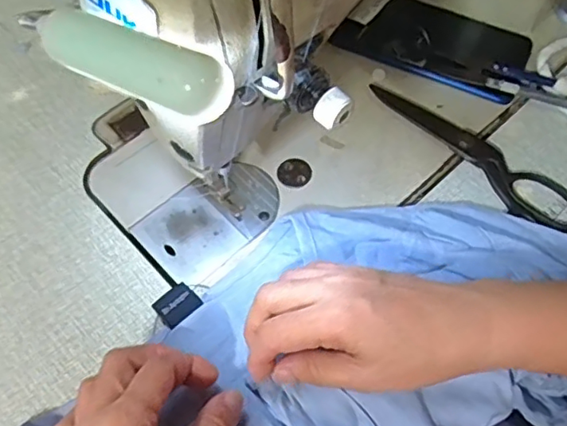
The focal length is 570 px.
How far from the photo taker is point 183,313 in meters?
0.354

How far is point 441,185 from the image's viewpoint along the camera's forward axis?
403mm

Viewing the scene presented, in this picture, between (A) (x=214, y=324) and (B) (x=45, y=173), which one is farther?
(B) (x=45, y=173)

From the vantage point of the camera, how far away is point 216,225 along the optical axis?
0.390 metres

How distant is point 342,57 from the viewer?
452mm

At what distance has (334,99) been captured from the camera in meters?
0.273

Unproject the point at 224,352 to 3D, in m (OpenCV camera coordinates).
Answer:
(-0.035, 0.083, 0.341)

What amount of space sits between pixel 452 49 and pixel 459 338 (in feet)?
0.864

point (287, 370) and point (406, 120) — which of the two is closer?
point (287, 370)

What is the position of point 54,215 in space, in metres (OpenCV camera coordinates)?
(-0.155, 0.002, 0.392)

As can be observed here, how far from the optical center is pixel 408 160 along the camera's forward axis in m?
0.414

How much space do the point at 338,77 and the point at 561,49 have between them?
0.183m

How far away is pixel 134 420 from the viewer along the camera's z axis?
0.876ft

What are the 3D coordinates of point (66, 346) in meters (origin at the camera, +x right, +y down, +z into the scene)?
(-0.131, 0.081, 0.350)

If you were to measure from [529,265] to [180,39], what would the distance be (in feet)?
0.860

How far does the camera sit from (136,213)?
396mm

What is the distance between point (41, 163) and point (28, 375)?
151 millimetres

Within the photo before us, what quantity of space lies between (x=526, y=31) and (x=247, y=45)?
1.102 feet

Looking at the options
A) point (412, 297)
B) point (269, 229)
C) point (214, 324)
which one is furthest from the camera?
point (269, 229)

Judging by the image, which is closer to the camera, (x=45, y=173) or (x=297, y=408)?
(x=297, y=408)

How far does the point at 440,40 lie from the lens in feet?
1.506

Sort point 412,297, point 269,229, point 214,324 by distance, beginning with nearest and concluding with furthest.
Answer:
point 412,297
point 214,324
point 269,229

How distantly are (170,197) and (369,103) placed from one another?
0.539 ft
